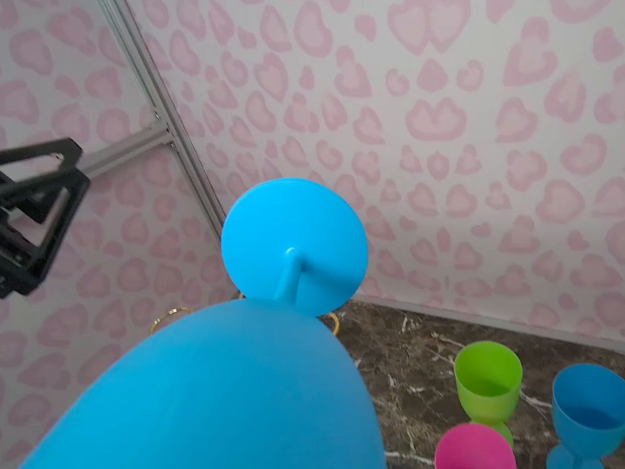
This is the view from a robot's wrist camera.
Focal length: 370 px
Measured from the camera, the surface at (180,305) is thirty-nine inches away.
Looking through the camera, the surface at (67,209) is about thirteen inches away.
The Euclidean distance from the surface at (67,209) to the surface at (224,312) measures eleven inches.
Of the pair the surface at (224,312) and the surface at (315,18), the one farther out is the surface at (315,18).
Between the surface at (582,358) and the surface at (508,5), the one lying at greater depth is the surface at (582,358).
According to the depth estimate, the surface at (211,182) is thirty-nine inches from the camera.
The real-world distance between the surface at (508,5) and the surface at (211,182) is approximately twenty-nine inches.
